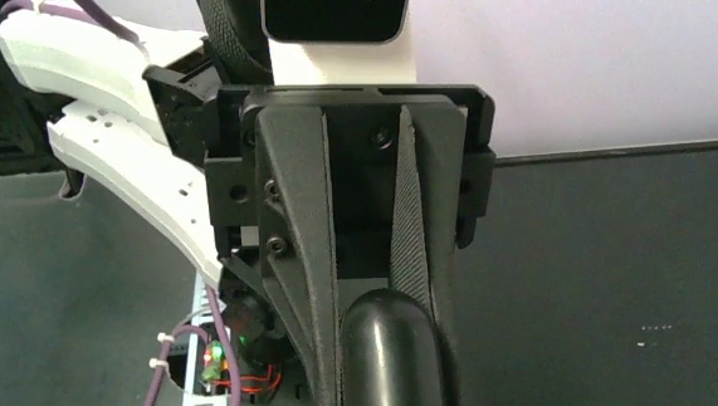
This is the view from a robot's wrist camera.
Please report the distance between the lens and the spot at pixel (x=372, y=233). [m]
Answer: 0.175 m
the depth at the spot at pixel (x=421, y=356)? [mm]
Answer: 121 mm
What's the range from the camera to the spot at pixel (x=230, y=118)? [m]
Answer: 0.183 m
